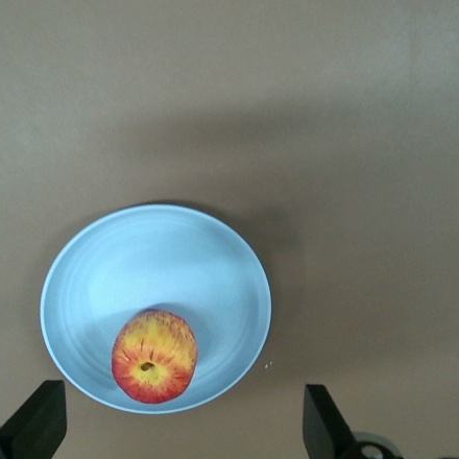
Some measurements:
| hand move to the blue plate located at x=169, y=258 | 2.7 cm to the left; 4.2 cm up; 19.8 cm forward |
| TCP lateral offset to the apple located at x=155, y=354 | 3.3 cm to the left |
| fingertip approach offset of the apple located at x=155, y=354 | 15.2 cm |
